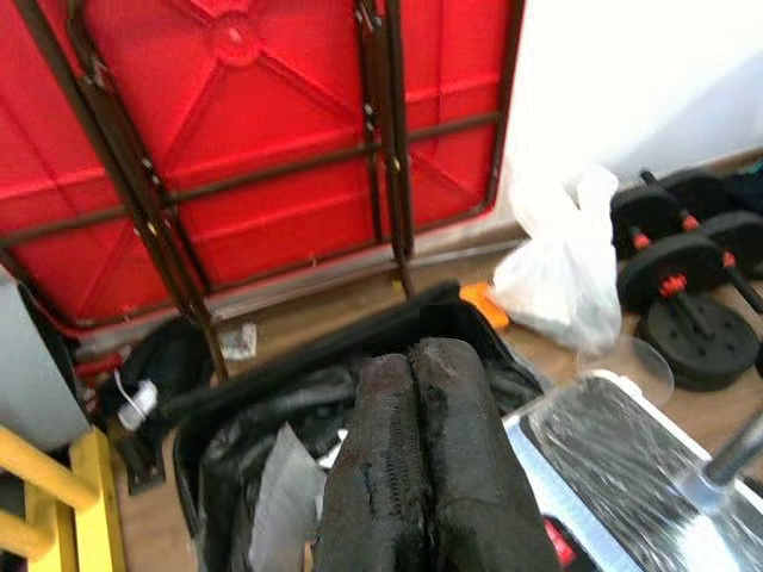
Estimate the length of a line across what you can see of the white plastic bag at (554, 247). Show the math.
True size: about 32.1 cm
Opposite edges: (553, 185), (557, 341)
Size in pixels = sqrt((557 - 553)^2 + (341 - 185)^2) = 156 px
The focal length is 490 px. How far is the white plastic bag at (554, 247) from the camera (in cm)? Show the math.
Distance = focal length * true size / size in pixels = 490 * 32.1 / 156 = 100.8 cm
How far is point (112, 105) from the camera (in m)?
0.598
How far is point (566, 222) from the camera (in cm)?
94.6
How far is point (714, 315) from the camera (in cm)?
97.7
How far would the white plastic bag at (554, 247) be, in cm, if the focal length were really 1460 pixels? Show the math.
Distance = focal length * true size / size in pixels = 1460 * 32.1 / 156 = 300.4 cm
